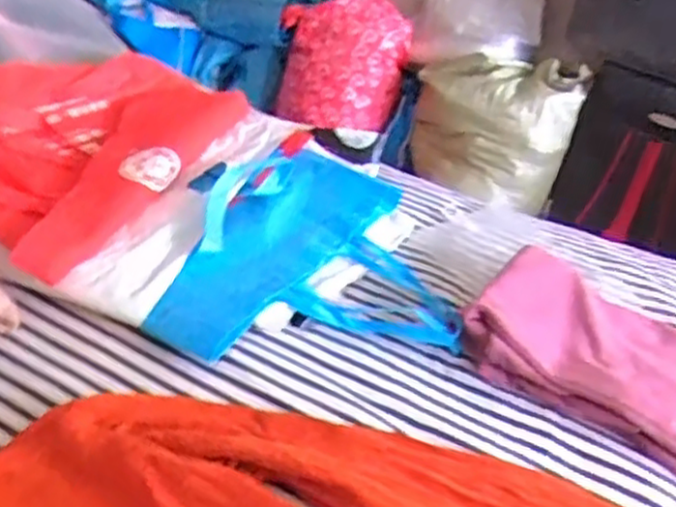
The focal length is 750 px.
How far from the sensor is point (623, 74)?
5.251 feet

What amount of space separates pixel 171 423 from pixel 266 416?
82mm

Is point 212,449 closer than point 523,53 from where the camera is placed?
Yes

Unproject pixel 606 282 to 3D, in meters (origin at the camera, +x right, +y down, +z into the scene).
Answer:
(0.332, 0.035, 0.927)

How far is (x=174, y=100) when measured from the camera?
1.037 meters

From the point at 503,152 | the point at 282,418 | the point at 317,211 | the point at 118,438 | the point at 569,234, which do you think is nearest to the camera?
the point at 118,438

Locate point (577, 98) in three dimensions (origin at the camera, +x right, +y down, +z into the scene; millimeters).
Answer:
(537, -348, 1681)

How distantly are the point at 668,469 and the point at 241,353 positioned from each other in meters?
0.403

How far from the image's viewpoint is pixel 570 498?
0.614m

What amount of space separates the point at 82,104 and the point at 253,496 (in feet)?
2.081

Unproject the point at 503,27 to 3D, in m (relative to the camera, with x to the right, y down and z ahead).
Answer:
(0.378, -0.516, 1.715)

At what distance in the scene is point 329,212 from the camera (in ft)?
2.922

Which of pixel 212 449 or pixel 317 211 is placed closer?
pixel 212 449

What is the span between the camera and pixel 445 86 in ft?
5.646

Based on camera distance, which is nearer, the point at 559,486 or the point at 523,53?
the point at 559,486

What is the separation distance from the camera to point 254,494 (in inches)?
21.91

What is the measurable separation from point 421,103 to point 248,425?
1.269 m

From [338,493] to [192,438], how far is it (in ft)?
0.416

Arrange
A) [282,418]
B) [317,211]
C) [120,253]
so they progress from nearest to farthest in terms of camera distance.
[282,418], [120,253], [317,211]

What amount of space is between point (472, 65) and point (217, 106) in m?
0.867

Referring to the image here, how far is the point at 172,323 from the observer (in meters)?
0.727

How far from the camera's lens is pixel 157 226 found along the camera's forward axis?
2.627 ft

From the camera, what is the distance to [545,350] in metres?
0.732
